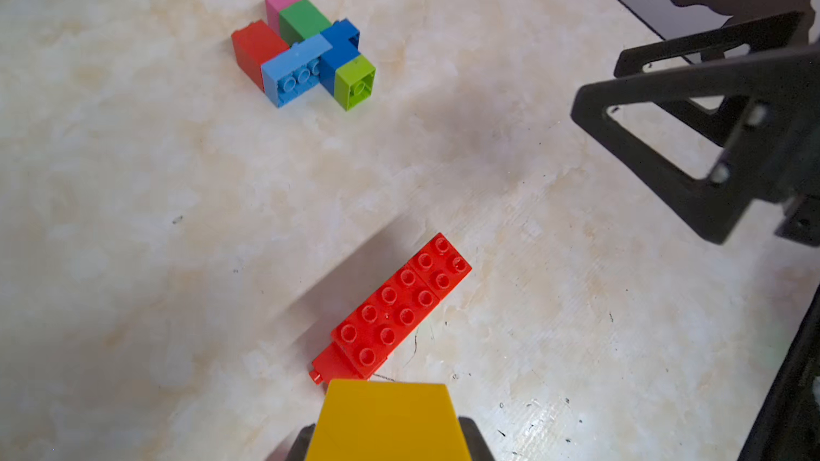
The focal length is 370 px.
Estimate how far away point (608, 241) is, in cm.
33.8
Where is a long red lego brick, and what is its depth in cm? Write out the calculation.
Position in the image: (384, 320)
Endpoints: (323, 382), (455, 250)
Apparent size = sqrt((455 - 323)^2 + (382 - 250)^2) = 187 px
Actual size: about 11.6 cm
Distance from the camera = focal length * actual size / apparent size = 370 * 11.6 / 187 = 23.0 cm
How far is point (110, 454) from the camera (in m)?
0.220
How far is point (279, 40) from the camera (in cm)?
31.4
